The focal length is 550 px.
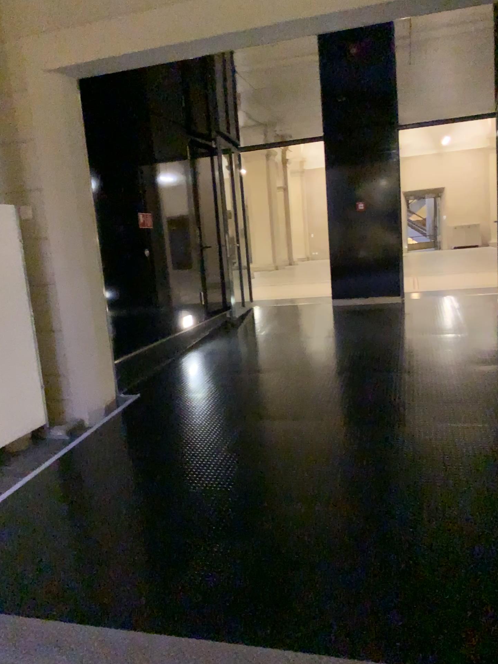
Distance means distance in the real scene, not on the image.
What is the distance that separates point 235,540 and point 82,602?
29.2 inches

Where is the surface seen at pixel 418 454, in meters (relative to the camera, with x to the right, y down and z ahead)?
(1.02, 0.74, 3.35)

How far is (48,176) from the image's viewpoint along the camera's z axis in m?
4.52

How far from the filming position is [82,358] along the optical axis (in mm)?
4892

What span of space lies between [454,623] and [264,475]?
57.5 inches

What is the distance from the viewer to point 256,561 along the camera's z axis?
2503 mm

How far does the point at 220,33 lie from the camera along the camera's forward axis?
402cm

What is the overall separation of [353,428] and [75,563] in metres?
1.96

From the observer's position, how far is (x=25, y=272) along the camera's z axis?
4.48 meters

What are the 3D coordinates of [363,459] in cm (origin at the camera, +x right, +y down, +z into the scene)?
(70, 78, 338)

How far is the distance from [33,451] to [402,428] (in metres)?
2.65

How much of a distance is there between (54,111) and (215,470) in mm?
3178

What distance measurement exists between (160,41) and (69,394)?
2.94 metres

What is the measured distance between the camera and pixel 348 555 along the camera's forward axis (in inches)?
99.1

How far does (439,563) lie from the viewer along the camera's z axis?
2.38m

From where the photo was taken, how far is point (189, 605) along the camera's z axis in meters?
2.28

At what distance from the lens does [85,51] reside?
4295 mm

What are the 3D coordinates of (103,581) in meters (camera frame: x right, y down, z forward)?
(-0.65, 1.12, 2.50)
